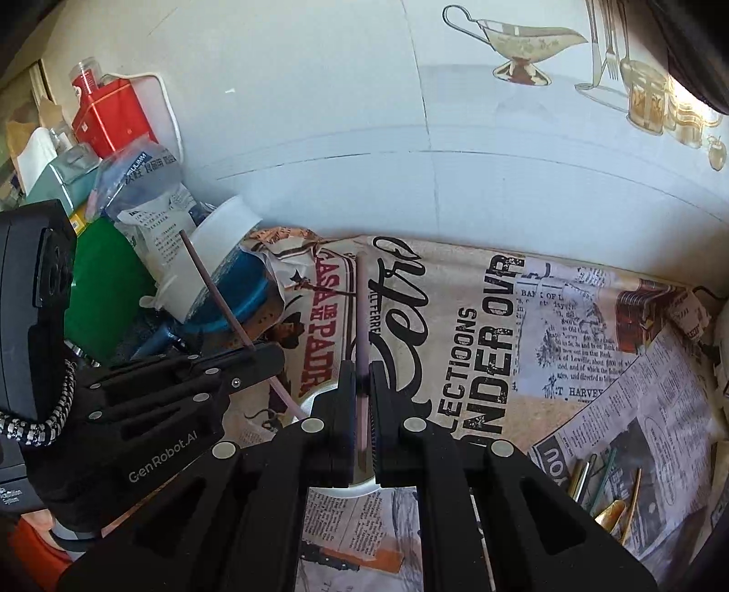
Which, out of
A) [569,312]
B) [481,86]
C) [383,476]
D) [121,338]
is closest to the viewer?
[383,476]

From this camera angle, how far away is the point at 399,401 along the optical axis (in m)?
0.091

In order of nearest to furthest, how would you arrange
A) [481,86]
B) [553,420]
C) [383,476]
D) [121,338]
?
[383,476]
[481,86]
[553,420]
[121,338]

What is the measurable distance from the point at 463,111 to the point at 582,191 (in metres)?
0.156

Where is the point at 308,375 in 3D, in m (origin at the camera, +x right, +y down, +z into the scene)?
(-0.057, 0.088, 0.325)

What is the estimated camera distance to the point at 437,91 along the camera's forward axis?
0.666 feet

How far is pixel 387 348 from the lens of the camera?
0.323 metres

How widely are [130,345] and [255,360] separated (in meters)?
0.348

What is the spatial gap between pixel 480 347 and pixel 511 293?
94 mm

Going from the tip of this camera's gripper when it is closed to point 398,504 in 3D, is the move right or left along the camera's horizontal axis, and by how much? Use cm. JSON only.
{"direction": "right", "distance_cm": 3.8}

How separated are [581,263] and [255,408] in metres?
0.442

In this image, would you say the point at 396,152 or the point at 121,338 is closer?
the point at 396,152

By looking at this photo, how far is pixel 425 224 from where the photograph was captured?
1.100 feet

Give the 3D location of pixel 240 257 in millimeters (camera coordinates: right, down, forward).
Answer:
(-152, -58, 345)

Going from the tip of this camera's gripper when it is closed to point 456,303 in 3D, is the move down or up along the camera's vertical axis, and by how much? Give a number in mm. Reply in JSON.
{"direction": "up", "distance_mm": 34}

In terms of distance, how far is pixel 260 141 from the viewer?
0.307 m

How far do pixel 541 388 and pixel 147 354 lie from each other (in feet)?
1.640

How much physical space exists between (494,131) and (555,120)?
0.068m

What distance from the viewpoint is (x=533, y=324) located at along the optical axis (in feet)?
0.952

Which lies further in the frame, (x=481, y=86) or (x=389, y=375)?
(x=389, y=375)

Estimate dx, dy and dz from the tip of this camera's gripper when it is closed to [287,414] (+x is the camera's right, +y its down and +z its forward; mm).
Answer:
(-80, 93, 167)

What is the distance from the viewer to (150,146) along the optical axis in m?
0.288

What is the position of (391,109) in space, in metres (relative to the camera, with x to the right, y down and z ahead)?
(0.036, -0.193, 0.235)

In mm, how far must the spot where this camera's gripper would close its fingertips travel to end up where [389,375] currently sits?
181

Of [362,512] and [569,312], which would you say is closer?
[362,512]

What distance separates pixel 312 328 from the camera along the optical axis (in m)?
0.367

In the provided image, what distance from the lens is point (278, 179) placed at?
35.1 centimetres
